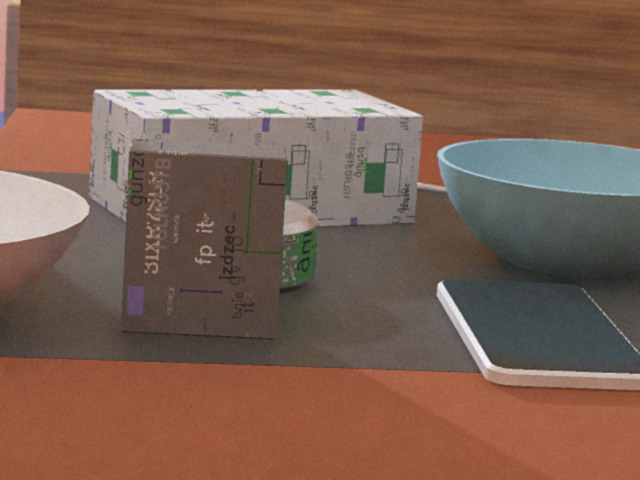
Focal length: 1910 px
The nearer to the camera, of the phone at pixel x=540, y=336 and the box at pixel x=318, y=131, is the phone.
Pixel x=369, y=31 sits 150.8 centimetres from the camera.
The box at pixel x=318, y=131 and the bowl at pixel x=549, y=215 are 16.5 centimetres apart.
From the lens, the bowl at pixel x=549, y=215 is about 96.9 centimetres away.
The distance between the camera and pixel x=413, y=187 comes out to 110.9 centimetres.
Between pixel x=357, y=95 and pixel x=207, y=313, the one closer to the camera is pixel x=207, y=313.
